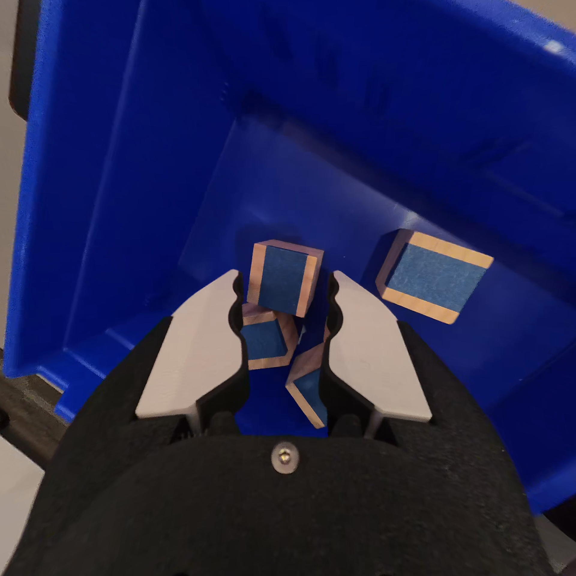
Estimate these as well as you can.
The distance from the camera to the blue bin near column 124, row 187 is 12.6 cm.
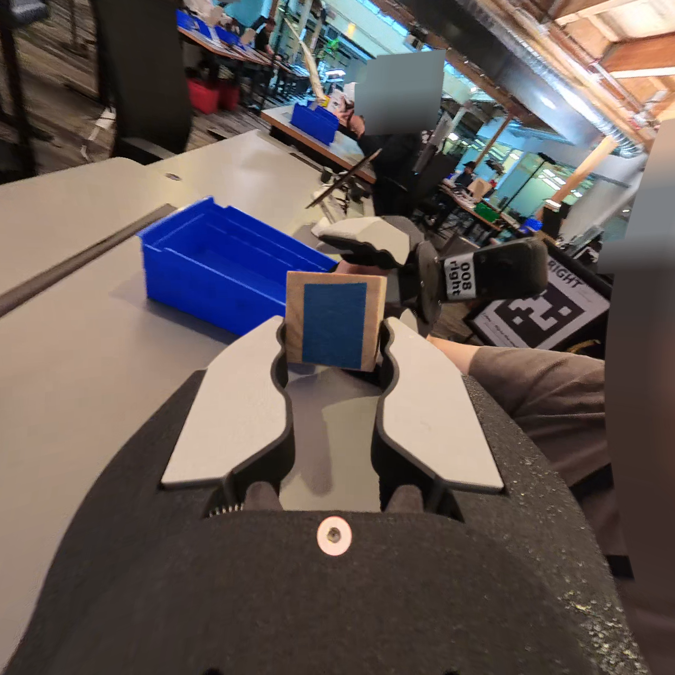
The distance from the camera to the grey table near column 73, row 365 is 30.9 cm.
